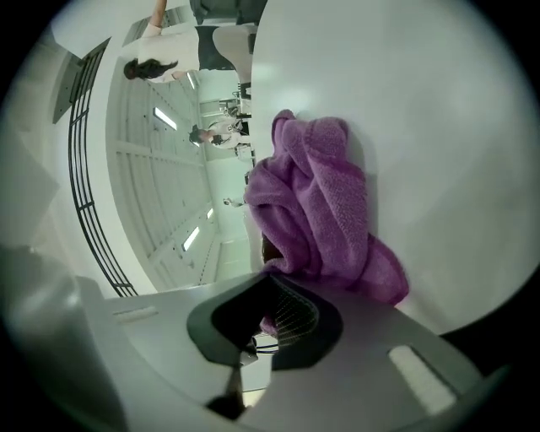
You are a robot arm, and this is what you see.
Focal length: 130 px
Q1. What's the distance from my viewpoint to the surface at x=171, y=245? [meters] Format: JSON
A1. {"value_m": 2.364}

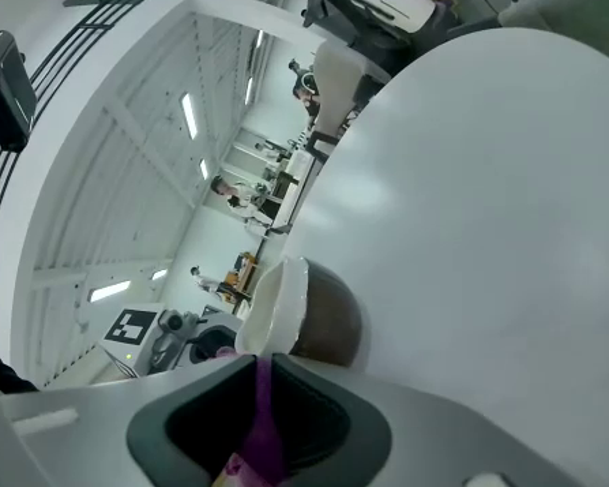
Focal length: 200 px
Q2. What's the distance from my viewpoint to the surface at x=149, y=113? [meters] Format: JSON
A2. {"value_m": 1.889}

